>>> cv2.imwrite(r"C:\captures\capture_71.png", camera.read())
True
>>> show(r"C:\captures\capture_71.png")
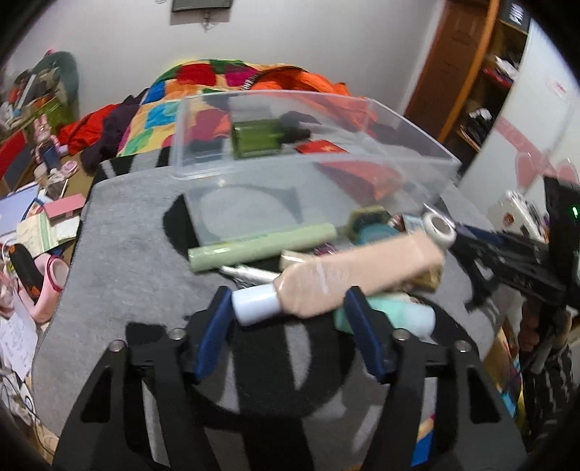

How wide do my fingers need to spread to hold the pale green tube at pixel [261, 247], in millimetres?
Approximately 17 mm
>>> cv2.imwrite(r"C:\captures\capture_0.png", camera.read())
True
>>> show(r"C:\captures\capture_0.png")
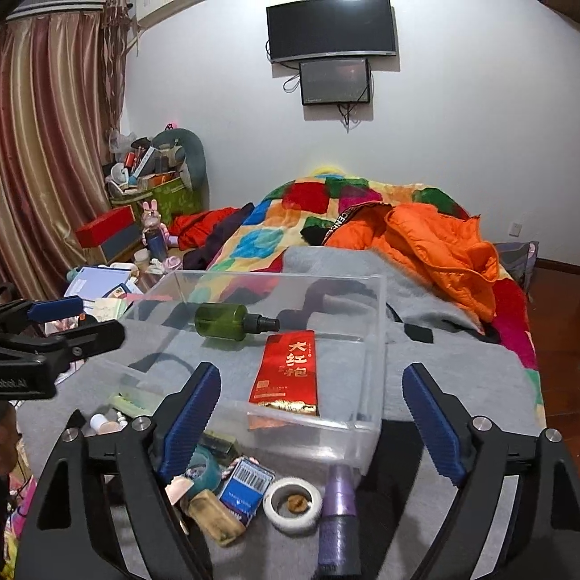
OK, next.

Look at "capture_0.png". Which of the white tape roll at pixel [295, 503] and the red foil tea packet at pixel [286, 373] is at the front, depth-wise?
The white tape roll
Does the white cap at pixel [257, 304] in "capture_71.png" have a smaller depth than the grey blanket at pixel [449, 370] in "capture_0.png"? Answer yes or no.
Yes
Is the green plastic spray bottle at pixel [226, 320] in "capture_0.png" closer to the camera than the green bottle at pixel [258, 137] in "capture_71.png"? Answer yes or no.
No
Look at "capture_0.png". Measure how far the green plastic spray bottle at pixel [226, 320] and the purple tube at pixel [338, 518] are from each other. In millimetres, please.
Approximately 226 mm
